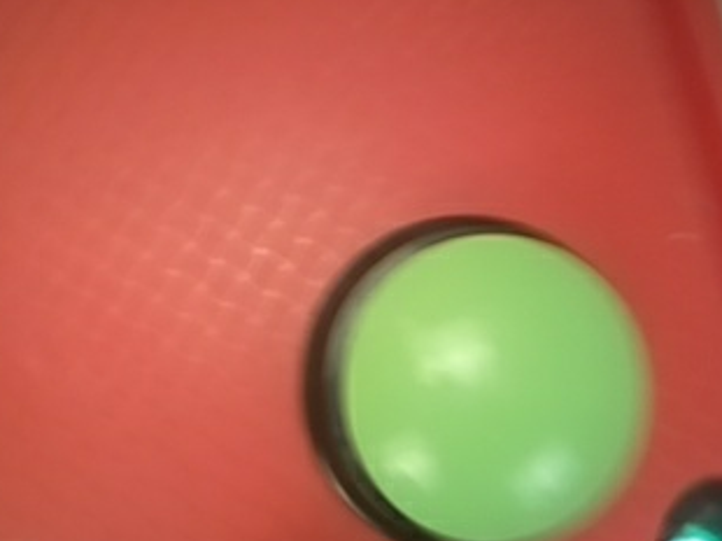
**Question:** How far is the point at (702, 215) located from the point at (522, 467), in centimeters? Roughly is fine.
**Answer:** 10 cm

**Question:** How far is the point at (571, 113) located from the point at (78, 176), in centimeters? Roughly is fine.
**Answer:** 14 cm

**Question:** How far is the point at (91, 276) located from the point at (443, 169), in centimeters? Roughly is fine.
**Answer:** 10 cm

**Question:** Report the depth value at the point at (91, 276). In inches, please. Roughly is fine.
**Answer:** 8 in

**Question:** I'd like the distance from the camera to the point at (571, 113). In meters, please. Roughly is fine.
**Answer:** 0.22 m

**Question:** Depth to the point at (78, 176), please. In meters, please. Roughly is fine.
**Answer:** 0.21 m

